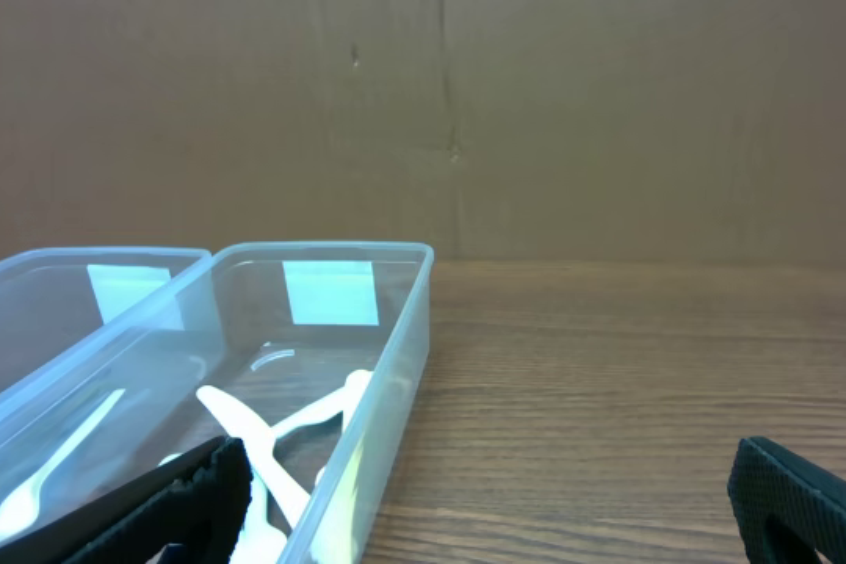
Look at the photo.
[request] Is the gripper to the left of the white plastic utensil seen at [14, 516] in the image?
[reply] No
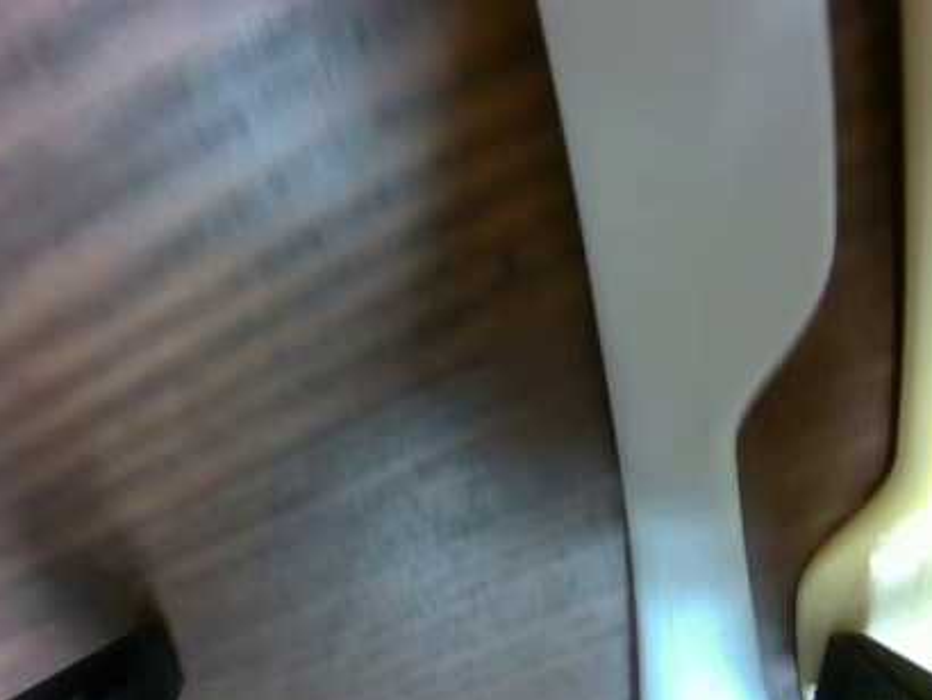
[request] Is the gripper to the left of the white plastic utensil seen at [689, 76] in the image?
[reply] Yes
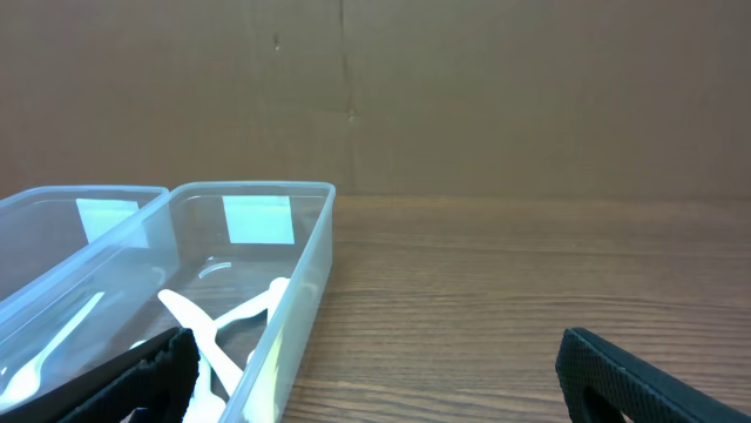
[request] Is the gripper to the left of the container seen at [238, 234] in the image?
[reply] No
